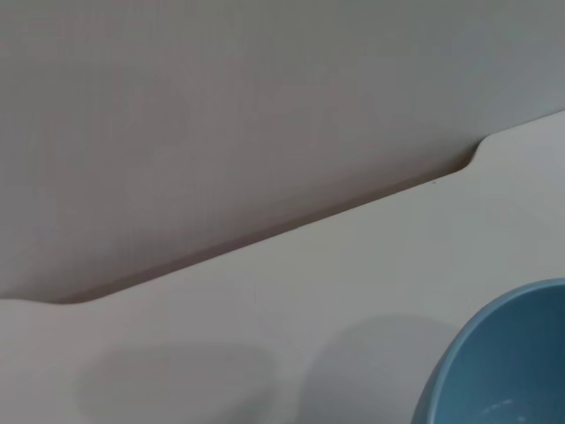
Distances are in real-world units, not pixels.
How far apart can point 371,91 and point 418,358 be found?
168 mm

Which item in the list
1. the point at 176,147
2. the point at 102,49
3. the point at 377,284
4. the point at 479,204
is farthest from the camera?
the point at 479,204

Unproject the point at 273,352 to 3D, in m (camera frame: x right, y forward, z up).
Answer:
(-0.002, 0.320, -0.082)

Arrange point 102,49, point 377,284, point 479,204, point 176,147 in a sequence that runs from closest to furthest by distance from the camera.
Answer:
point 102,49
point 176,147
point 377,284
point 479,204

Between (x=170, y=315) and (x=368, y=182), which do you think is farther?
(x=368, y=182)

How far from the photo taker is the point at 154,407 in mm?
292

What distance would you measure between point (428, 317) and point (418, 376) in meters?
0.043

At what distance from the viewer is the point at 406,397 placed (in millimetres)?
313

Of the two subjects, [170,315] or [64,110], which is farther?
[170,315]

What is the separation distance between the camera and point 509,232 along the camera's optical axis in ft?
1.332

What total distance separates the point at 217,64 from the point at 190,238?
0.139 meters

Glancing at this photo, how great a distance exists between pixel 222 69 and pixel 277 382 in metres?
0.176

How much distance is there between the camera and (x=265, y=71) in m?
0.285

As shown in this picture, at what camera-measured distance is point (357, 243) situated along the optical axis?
0.382 metres

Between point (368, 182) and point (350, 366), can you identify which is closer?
point (350, 366)

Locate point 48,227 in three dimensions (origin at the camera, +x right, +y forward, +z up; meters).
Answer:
(-0.126, 0.298, -0.007)

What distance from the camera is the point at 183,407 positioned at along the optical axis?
0.294m

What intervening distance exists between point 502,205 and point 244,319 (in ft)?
0.746

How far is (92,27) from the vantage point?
0.225m

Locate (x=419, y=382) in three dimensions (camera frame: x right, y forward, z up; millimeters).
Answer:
(85, 320, -100)

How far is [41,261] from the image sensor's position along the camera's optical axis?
1.036 feet

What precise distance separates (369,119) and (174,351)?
195 mm

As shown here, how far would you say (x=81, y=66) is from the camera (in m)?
0.236
